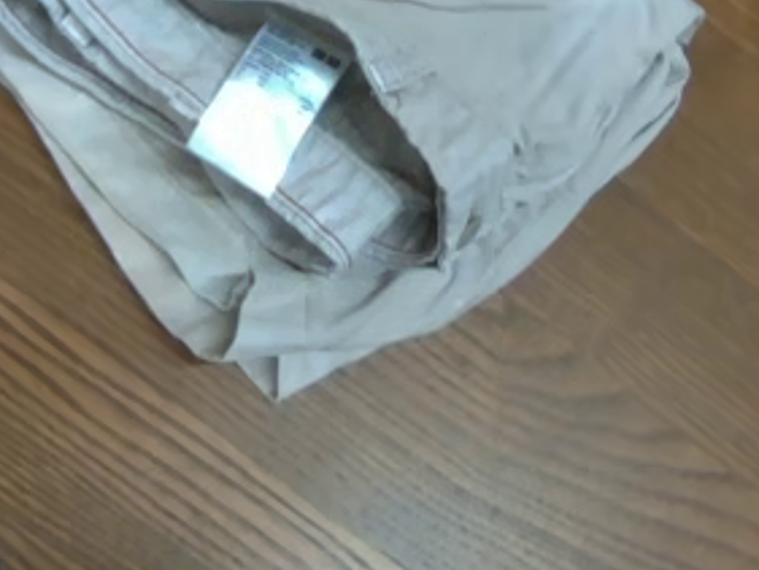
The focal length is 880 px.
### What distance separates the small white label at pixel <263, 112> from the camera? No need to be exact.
33 cm

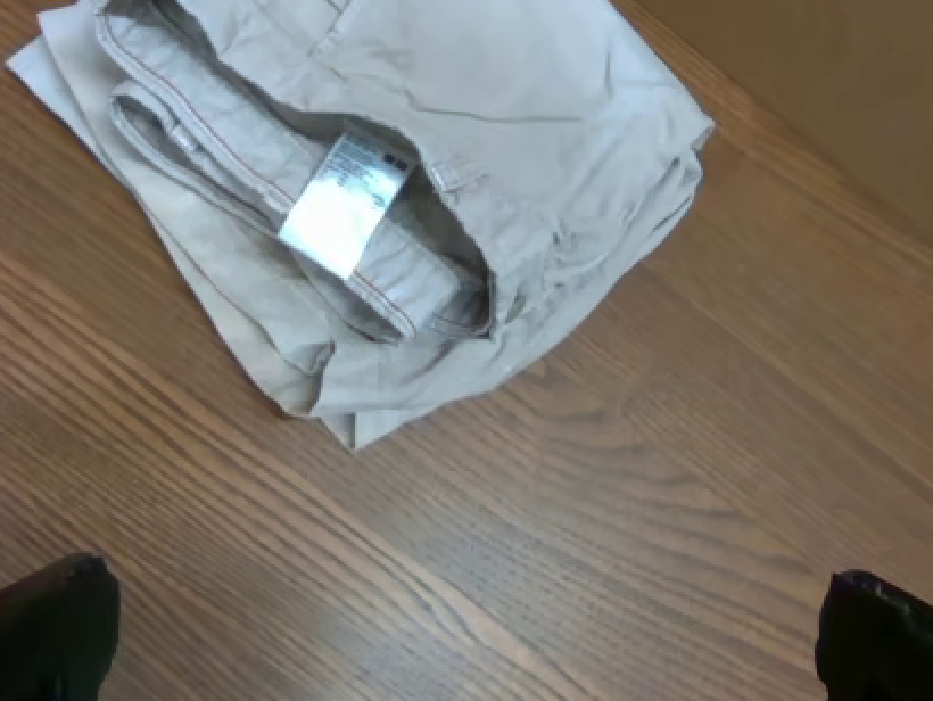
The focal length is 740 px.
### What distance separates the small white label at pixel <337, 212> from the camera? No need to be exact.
33 cm

